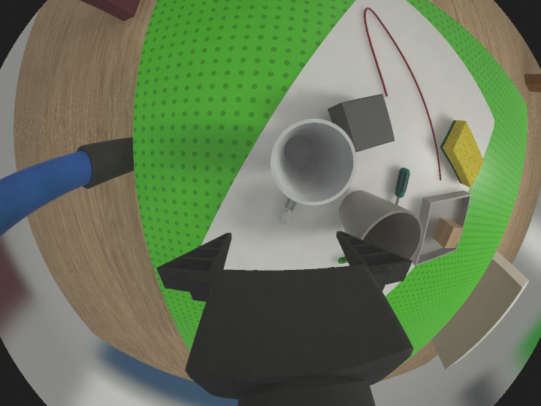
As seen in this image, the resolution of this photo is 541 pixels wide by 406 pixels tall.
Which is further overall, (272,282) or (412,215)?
(412,215)

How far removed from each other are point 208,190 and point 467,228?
0.578 metres

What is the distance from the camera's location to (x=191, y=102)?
0.220m

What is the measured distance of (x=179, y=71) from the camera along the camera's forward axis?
0.201m

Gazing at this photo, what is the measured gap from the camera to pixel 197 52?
0.191 m

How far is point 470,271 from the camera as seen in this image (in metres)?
0.325

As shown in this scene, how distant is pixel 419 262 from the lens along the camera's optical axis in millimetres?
276

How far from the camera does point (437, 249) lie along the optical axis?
0.942ft

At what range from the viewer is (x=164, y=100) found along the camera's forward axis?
0.713 feet

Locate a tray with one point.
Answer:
(439, 211)

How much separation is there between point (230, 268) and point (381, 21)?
48.6 cm

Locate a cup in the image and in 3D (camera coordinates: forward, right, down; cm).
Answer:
(313, 162), at (23.4, 5.6, -5.3)

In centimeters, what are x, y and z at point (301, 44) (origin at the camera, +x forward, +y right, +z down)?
(18.6, 4.2, -21.1)

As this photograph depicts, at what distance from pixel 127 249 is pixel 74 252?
1.153 metres

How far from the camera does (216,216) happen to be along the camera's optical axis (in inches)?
10.96

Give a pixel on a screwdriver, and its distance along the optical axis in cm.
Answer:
(401, 183), 23.2 cm

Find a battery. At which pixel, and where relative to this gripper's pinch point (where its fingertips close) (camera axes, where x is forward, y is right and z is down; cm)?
(287, 211), offset (11.9, 1.2, -1.2)

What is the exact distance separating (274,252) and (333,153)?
7.35 inches

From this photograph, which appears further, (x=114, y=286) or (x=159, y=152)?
(x=114, y=286)

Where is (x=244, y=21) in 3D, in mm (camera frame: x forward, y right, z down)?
(173, -36, -253)

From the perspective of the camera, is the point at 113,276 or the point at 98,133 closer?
the point at 98,133

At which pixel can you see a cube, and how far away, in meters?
(364, 121), 0.170 meters
